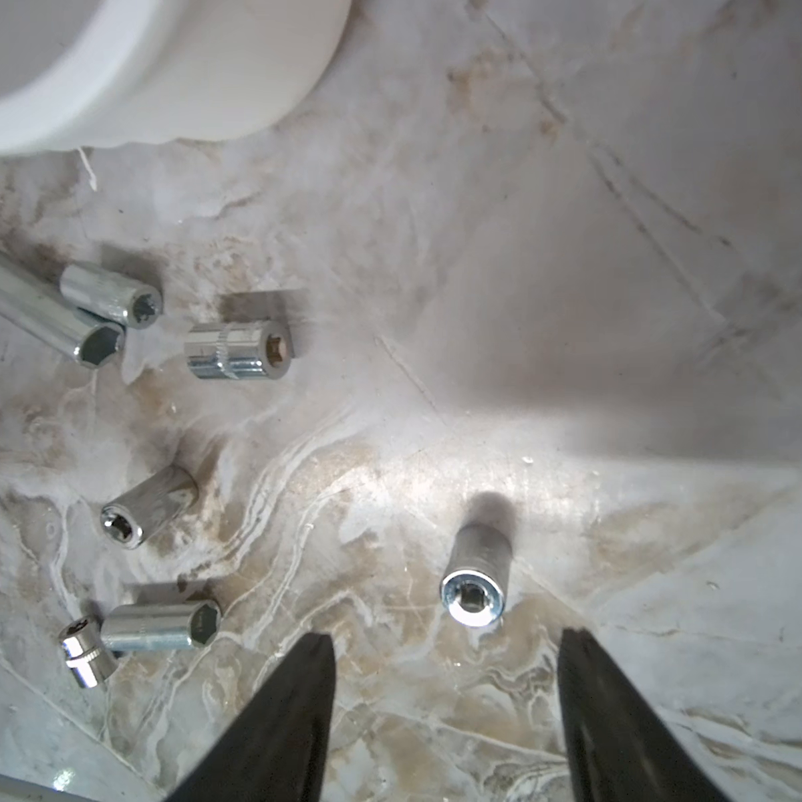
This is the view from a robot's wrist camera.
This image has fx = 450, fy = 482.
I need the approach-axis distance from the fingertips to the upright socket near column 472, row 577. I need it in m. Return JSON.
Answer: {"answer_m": 0.031}
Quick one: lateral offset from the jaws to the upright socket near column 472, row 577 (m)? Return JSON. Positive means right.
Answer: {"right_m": 0.006}
